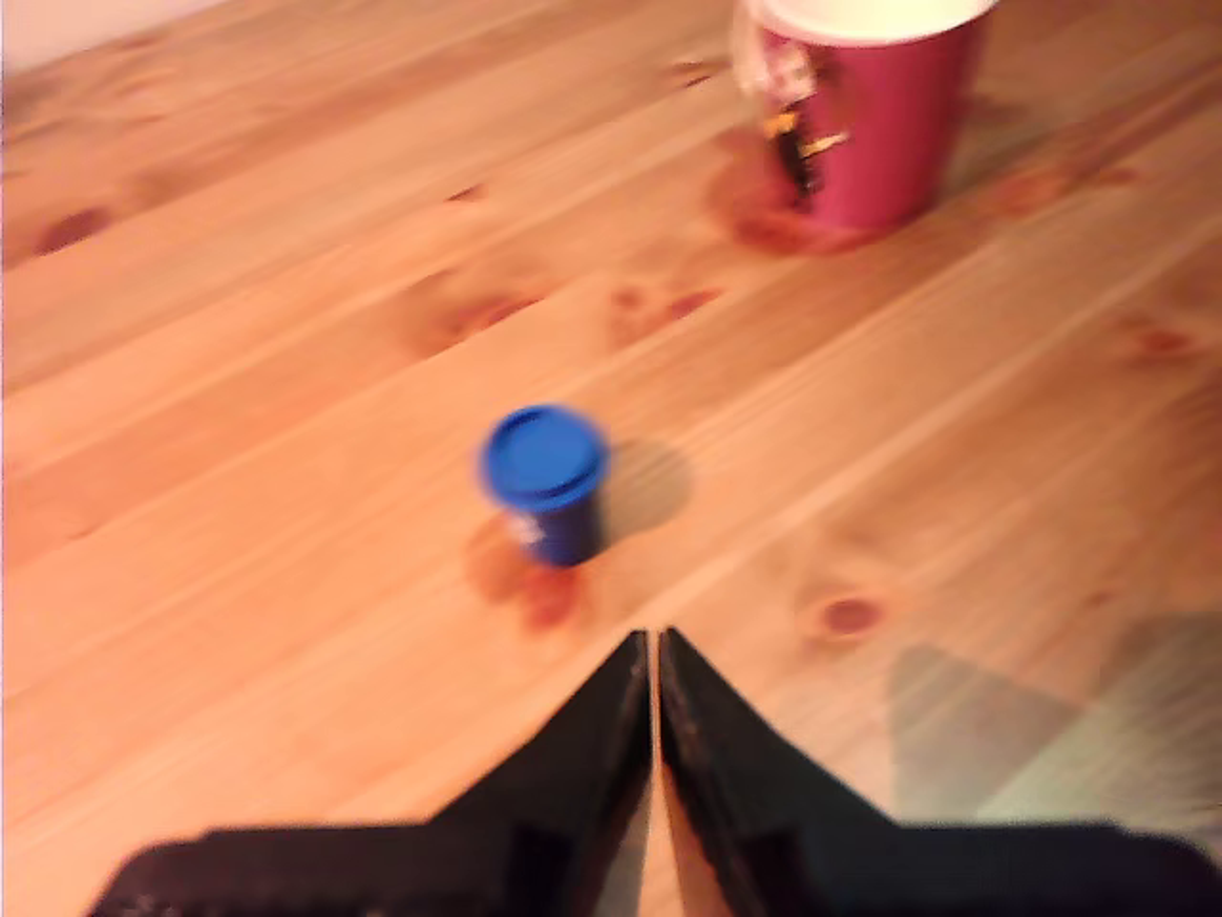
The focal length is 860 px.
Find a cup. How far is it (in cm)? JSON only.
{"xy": [863, 104], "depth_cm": 30.8}
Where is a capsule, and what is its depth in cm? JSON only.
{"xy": [545, 478], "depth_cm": 23.3}
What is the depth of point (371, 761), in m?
0.230
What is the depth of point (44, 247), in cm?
40.8
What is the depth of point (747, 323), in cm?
32.6
